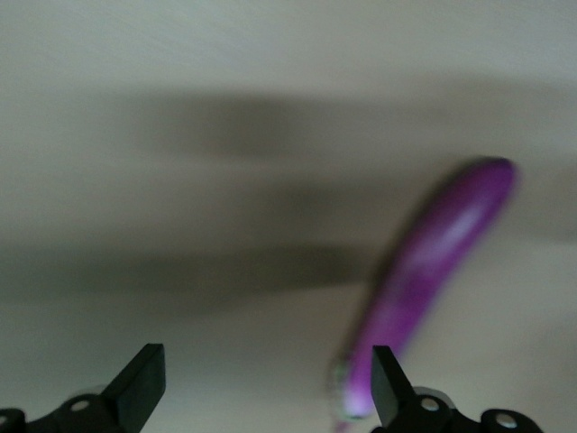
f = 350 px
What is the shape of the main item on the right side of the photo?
Long, rounded and slightly curved

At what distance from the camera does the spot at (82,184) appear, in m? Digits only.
0.192

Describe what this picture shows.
A blurry, long purple object that looks like an eggplant is on a pale surface with soft shadows, with two black gripper fingers at the bottom edge.

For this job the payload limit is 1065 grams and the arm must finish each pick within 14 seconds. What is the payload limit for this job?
The payload limit is 1065 grams.

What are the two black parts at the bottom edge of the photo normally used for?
Gripping and holding objects

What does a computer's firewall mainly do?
Blocks unwanted network traffic

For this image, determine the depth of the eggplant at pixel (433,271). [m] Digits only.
0.232

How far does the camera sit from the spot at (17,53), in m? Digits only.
0.163

